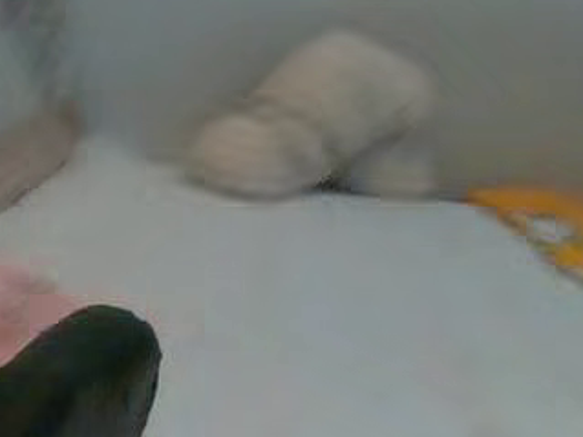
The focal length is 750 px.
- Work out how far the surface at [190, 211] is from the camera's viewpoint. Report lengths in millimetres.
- ~1040 mm.
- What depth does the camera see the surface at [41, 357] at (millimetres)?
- ~85 mm.
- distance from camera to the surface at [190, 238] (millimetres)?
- ~925 mm.
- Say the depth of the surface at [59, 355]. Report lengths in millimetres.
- ~85 mm.
